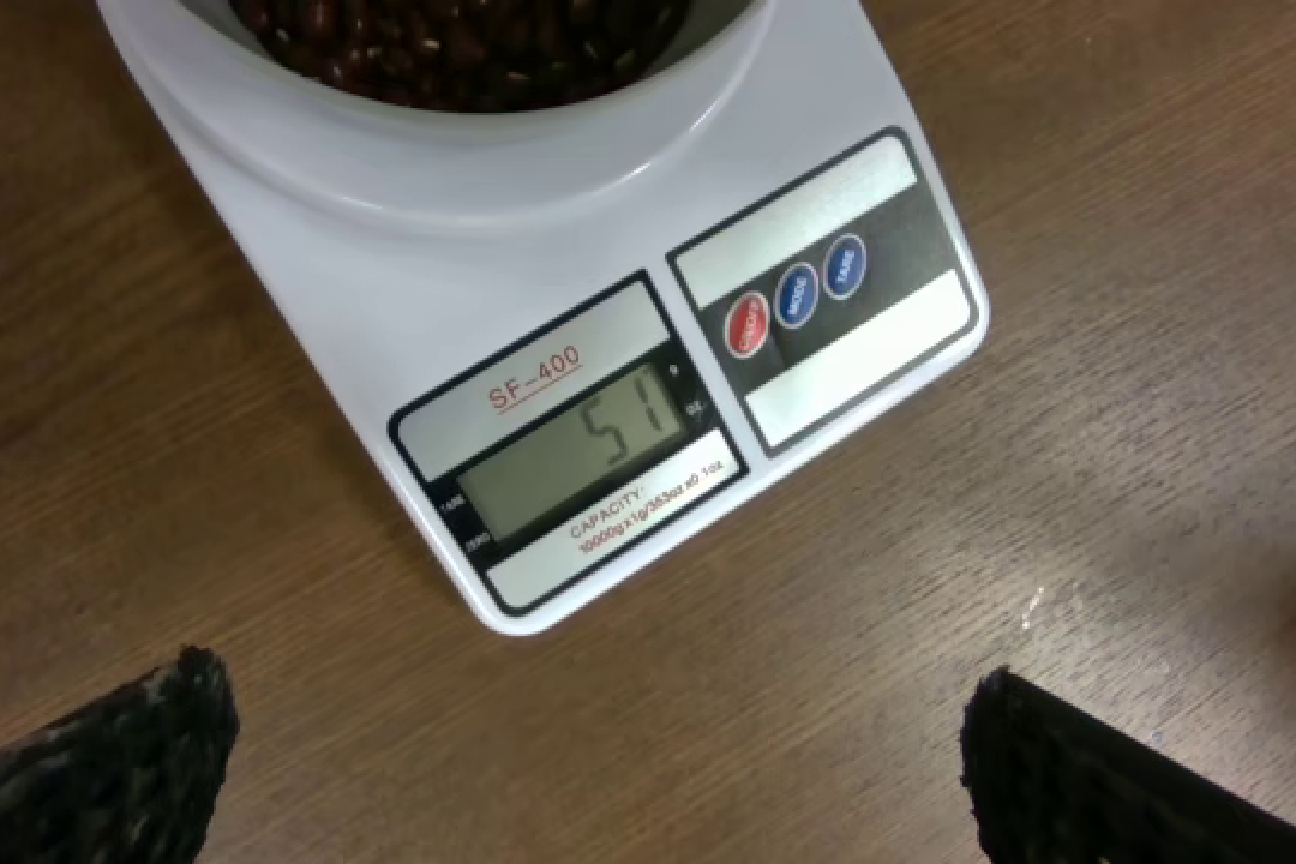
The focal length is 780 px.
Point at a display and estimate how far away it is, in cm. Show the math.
Location: (620, 423)
Edge pixels: (479, 511), (668, 394)
Apparent size = √((668 - 479)² + (511 - 394)²) = 222 px
Real size ≈ 5.1 cm
Distance = focal length × real size / apparent size = 780 × 5.1 / 222 = 17.9 cm
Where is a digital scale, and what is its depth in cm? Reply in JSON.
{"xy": [620, 289], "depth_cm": 17.7}
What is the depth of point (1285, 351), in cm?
23.7
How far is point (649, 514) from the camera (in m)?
0.185
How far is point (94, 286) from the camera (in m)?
0.177
